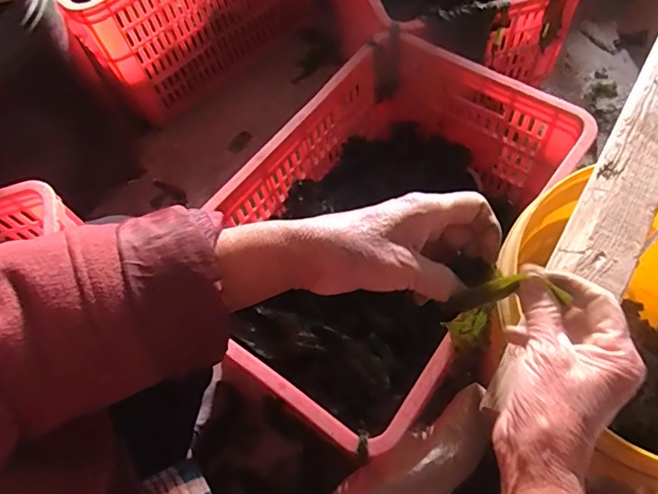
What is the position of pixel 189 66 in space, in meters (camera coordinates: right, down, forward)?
(-0.297, -0.387, 1.085)

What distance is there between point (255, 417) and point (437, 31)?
669 millimetres

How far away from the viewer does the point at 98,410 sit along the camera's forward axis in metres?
0.34

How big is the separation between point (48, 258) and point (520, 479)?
29.9 centimetres

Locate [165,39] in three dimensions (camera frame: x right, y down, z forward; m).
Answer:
(-0.320, -0.410, 1.002)

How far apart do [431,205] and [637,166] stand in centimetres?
26.3

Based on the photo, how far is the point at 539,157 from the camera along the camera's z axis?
74.3 cm

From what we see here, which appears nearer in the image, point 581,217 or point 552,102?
point 581,217

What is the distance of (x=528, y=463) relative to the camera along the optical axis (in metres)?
0.27

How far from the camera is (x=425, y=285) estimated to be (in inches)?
12.57

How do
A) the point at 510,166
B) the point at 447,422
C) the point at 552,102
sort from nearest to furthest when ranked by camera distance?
the point at 447,422
the point at 552,102
the point at 510,166

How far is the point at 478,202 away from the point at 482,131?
1.685ft

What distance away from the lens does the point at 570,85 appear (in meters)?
1.07

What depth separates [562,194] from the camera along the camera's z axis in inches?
20.73

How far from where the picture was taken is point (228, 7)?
41.57 inches

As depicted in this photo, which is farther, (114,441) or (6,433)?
(114,441)

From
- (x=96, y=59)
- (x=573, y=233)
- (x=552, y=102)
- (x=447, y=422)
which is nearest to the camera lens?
(x=573, y=233)

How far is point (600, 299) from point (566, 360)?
1.89 inches

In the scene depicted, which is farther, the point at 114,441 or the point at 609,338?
the point at 114,441

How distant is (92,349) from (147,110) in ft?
2.89

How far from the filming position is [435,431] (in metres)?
0.52

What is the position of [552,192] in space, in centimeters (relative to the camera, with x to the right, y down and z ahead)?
(23.3, -5.7, 49.8)

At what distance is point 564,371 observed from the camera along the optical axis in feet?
0.92
